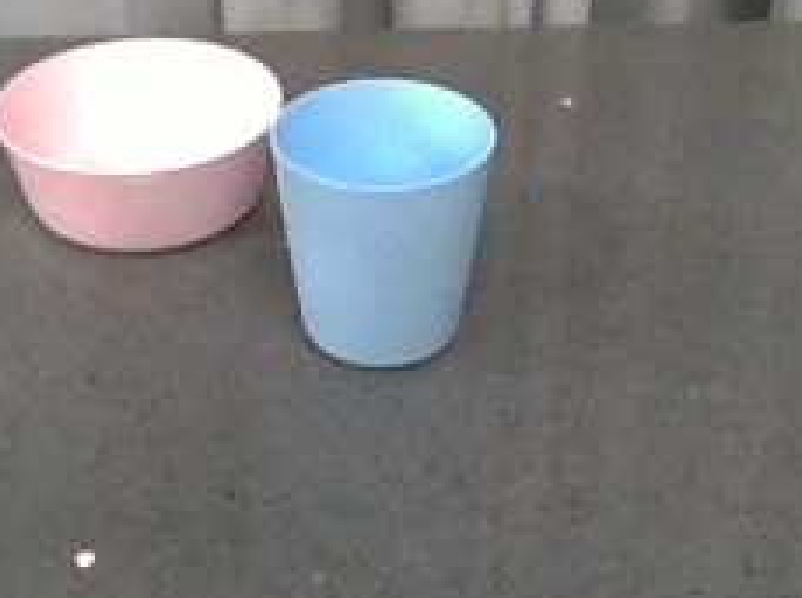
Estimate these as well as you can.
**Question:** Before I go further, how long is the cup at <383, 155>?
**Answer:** 0.102 metres

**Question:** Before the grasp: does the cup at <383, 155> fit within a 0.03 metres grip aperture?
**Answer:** No

